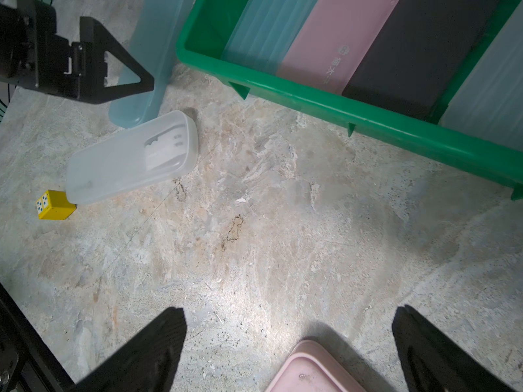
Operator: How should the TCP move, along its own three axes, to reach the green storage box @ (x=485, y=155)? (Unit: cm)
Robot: right by 11.4; up by 5.0; forward by 5.9
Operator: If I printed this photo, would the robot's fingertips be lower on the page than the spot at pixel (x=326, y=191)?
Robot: yes
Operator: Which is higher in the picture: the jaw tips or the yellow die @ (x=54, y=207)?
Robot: the yellow die @ (x=54, y=207)
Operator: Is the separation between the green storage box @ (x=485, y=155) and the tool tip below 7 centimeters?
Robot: no
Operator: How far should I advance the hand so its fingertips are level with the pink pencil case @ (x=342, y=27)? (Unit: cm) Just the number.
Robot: 20.3
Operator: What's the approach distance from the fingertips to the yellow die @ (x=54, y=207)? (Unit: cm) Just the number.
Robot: 20.2
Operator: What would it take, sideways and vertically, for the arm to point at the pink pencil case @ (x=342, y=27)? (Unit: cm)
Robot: right by 5.5; up by 12.8
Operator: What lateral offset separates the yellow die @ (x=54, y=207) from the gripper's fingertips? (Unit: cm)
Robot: left by 32.4
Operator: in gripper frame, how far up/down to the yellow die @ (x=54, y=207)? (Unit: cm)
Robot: down by 6.5
